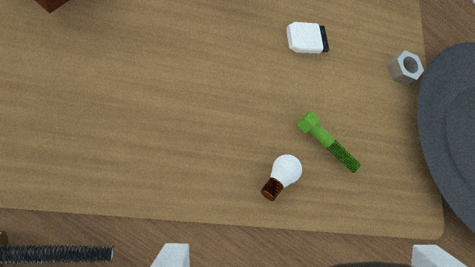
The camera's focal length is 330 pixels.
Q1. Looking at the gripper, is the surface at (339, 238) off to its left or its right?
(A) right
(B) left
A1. (A) right

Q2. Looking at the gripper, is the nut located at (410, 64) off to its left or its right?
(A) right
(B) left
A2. (A) right

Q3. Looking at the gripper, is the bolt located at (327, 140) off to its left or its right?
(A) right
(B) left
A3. (A) right

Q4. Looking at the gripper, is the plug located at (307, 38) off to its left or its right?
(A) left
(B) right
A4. (B) right

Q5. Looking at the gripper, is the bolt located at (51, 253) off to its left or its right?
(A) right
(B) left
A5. (B) left

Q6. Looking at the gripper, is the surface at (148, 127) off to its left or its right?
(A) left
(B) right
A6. (A) left

